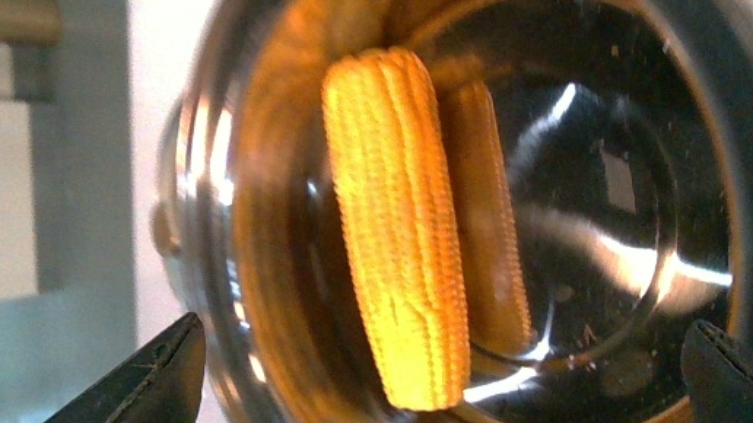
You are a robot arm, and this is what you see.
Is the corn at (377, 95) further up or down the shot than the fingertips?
up

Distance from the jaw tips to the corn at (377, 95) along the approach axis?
0.147 metres

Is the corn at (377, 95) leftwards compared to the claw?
yes

